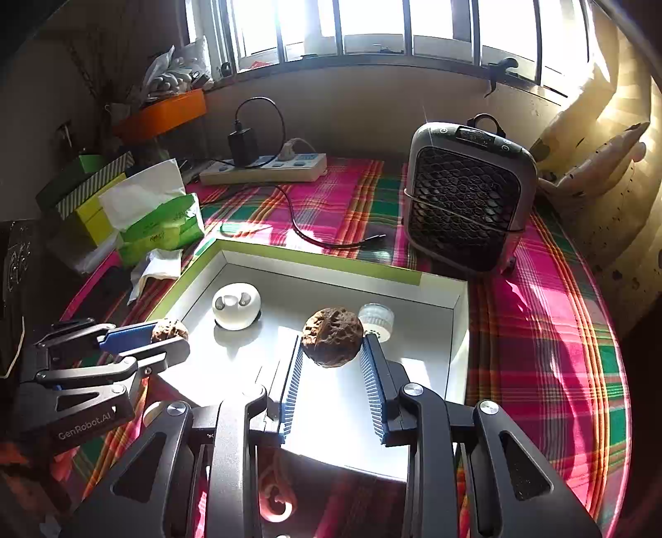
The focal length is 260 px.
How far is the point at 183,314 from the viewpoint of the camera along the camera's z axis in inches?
8.38

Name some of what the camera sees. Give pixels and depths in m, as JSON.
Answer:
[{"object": "white cap", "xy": [377, 321], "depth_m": 0.170}]

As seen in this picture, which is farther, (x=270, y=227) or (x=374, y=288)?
(x=270, y=227)

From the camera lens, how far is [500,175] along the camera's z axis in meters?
0.147

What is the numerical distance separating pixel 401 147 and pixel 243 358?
0.478 metres

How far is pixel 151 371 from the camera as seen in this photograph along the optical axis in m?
0.115

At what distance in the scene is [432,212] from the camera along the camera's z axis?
207 millimetres

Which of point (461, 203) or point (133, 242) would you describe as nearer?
point (461, 203)

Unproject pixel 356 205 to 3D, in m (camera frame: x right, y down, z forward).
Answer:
(0.037, -0.096, 0.328)

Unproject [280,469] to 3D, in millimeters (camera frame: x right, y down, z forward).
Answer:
(-28, 113, 117)

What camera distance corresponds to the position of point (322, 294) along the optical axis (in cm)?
22.2

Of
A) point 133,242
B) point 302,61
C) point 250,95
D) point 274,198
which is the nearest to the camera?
point 133,242

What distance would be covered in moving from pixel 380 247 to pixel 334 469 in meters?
0.210

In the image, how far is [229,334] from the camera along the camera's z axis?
0.659 ft

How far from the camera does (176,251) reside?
0.930ft

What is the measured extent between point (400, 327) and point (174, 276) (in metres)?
0.237

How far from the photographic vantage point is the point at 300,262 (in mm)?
223

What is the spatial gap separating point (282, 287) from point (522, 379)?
225mm
